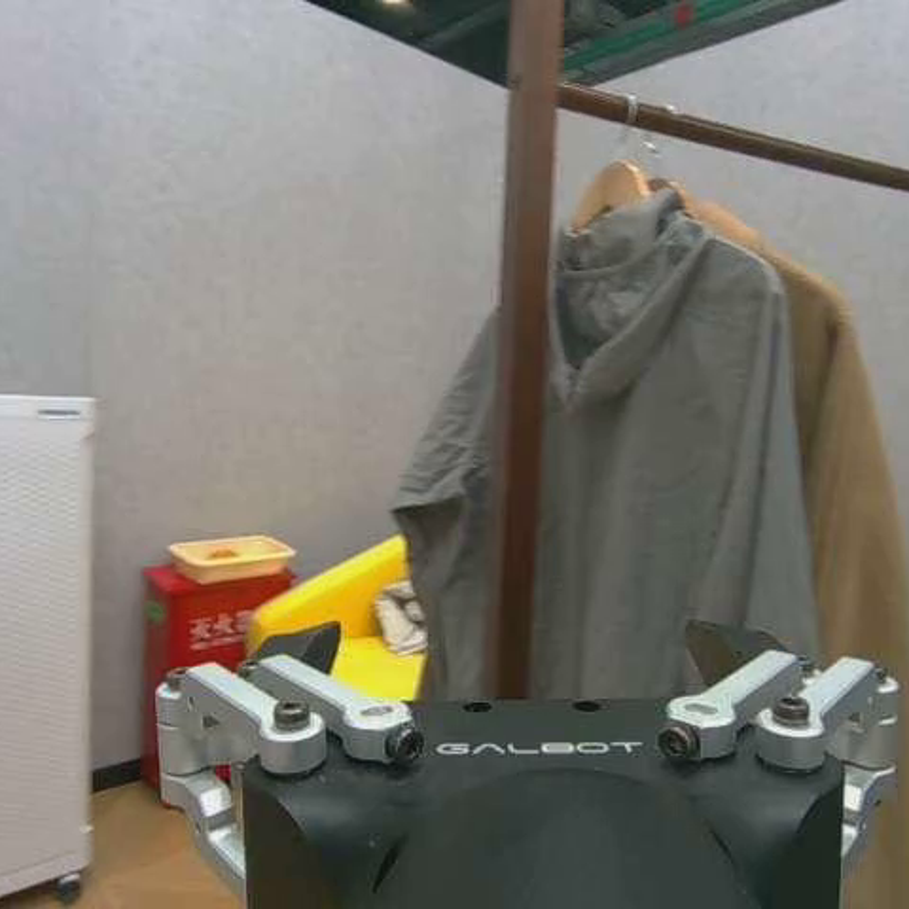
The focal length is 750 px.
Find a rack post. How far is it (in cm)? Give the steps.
Location: (534, 52)
Edge pixels: (498, 347), (546, 349)
Span in pixels = √((546 - 498)² + (349 - 347)²) = 48 px
True span ≈ 4.4 cm
Depth = focal length · true span / span in pixels = 750 · 4.4 / 48 = 68.8 cm
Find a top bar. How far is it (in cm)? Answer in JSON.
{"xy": [593, 103], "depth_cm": 72.1}
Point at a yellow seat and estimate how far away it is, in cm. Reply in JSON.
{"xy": [341, 595], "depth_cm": 203.6}
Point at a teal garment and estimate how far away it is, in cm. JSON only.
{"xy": [673, 519], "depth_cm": 64.9}
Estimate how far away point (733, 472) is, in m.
0.62
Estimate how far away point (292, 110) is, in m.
2.10
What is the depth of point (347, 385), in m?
2.32
